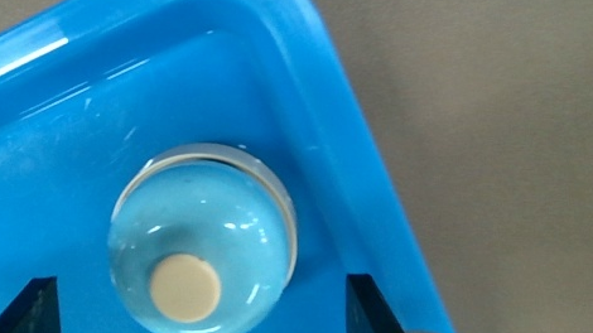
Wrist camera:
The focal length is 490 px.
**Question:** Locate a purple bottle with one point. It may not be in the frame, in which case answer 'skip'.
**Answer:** skip

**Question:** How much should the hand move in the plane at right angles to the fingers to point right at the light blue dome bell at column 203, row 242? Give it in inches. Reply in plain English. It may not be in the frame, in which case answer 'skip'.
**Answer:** The planar move that aligns the end effector with the light blue dome bell at column 203, row 242 is 0.1 in to the right and 0.9 in up.

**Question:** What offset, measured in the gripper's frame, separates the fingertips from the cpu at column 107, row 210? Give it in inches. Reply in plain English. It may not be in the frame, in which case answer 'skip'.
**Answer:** skip

